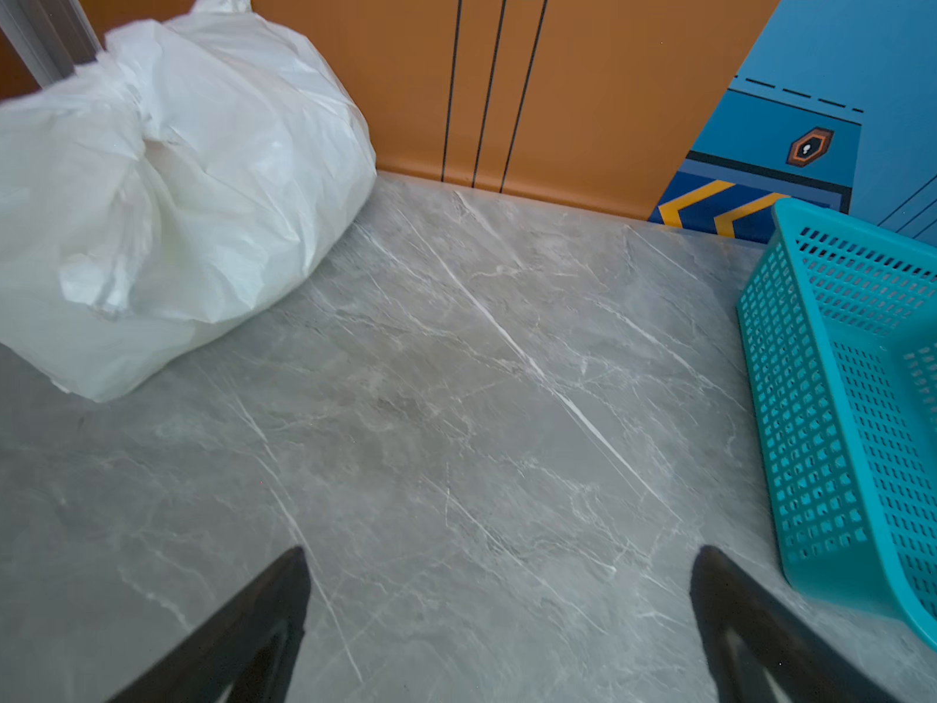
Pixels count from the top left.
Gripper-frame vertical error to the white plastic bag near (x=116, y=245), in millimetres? 48 millimeters up
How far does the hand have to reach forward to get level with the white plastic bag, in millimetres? Approx. 105 millimeters
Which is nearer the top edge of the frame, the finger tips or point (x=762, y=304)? Point (x=762, y=304)
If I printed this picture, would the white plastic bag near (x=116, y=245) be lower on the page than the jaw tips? No
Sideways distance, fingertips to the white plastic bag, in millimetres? 165 millimeters to the left
